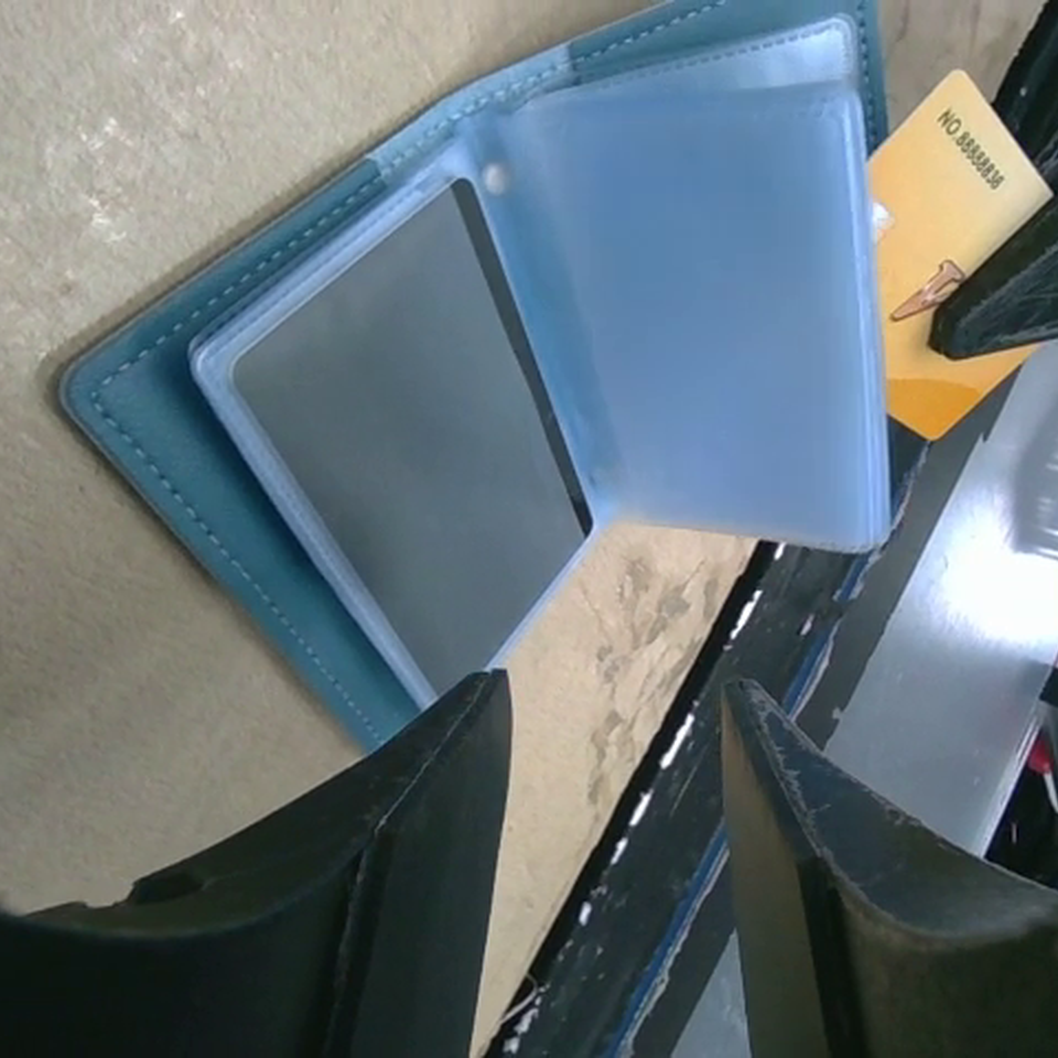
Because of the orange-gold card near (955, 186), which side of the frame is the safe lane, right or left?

left

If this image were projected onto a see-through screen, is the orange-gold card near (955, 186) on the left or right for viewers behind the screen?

left

